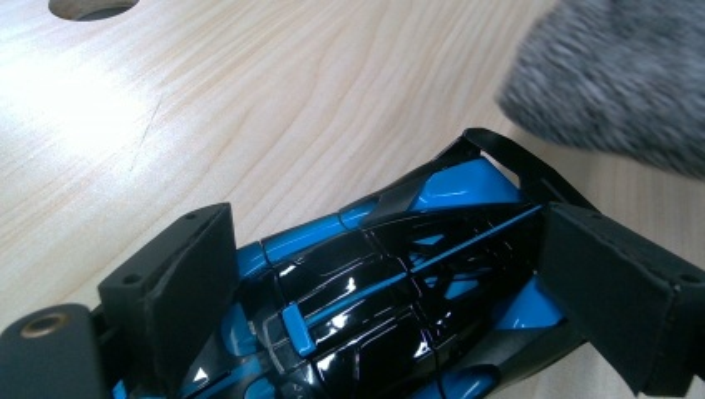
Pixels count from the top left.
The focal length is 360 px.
Less than 0.1 meters from the camera: is that where the spot at pixel (268,102) is?
A: Yes
B: No
B: No

distance the toy car at (391,275) and the spot at pixel (464,29)
A: 0.09 meters
B: 0.05 meters
C: 0.18 meters
C: 0.18 meters

How much distance separates the camera from the toy car at (391,275)?
A: 0.09 meters
B: 0.32 meters
C: 0.17 meters
A: 0.09 meters

